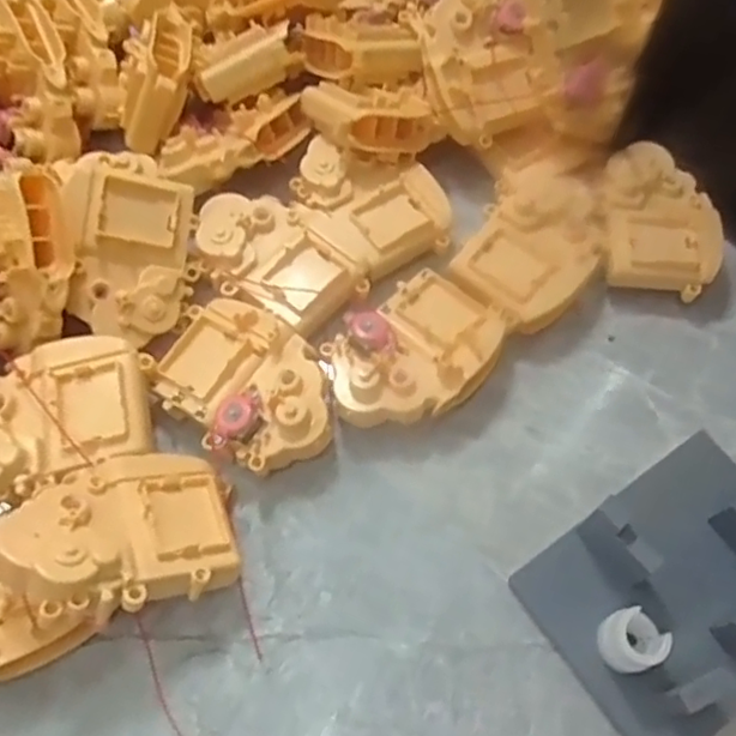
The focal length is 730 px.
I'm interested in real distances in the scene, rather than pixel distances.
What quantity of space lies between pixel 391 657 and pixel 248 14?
403 millimetres

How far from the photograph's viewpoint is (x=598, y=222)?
429 mm

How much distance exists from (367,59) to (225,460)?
255 millimetres

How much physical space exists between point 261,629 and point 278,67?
31.9 cm

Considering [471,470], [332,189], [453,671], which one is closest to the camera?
[453,671]

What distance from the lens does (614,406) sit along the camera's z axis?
1.337 ft

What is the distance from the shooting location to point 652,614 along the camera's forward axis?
1.134ft

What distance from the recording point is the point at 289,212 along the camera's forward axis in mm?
439

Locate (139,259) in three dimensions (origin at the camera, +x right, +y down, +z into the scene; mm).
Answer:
(-126, -60, 411)

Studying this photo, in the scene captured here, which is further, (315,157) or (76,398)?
(315,157)

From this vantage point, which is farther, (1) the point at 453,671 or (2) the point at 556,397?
(2) the point at 556,397

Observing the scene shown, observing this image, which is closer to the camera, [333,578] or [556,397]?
[333,578]

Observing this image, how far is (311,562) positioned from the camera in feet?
1.222

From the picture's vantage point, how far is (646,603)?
34.7 centimetres

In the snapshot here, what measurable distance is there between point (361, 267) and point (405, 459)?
112mm

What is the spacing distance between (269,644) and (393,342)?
163mm

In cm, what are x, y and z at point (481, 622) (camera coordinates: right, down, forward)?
(5.6, 12.5, 35.8)

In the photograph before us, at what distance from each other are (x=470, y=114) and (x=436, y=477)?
0.219 m

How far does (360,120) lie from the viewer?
1.397 feet

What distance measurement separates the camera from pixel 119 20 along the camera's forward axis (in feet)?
1.672

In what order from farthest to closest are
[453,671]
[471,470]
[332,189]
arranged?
[332,189], [471,470], [453,671]

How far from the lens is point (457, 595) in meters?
0.365

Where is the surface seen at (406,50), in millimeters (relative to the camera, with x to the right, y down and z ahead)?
(25, -203, 462)
